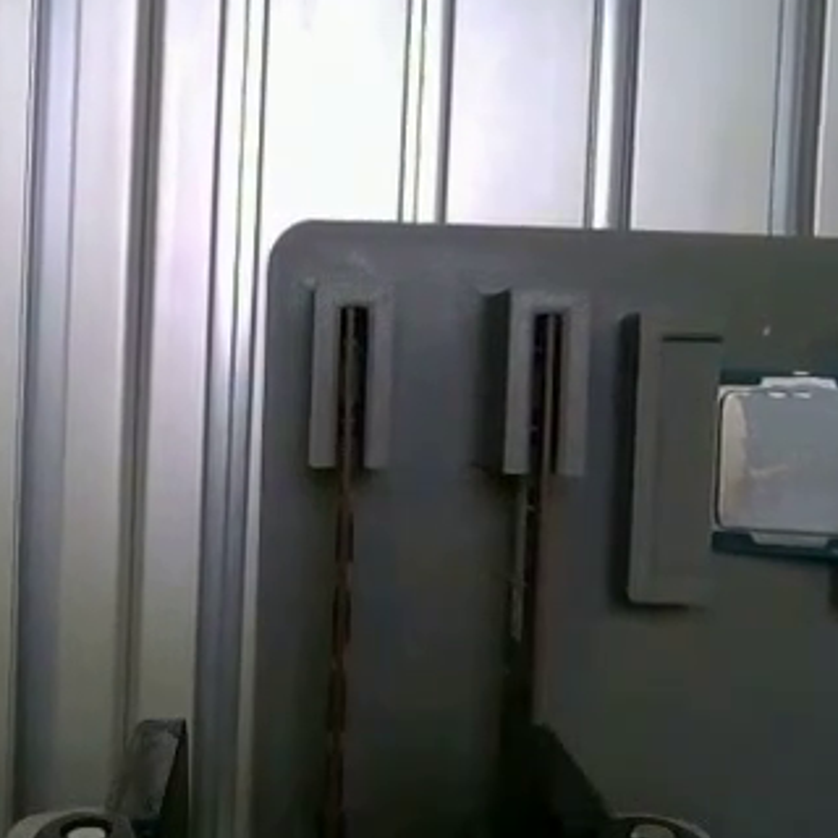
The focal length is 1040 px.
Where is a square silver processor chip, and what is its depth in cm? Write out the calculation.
Pixel: (807, 443)
Endpoints: (803, 547), (810, 375)
Size in the image = √((810 - 803)² + (547 - 375)²) = 172 px
Actual size ≈ 3.4 cm
Depth = focal length × actual size / size in the image = 1040 × 3.4 / 172 = 20.6 cm
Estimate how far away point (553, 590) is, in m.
0.213
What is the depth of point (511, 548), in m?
0.213
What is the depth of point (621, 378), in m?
0.208
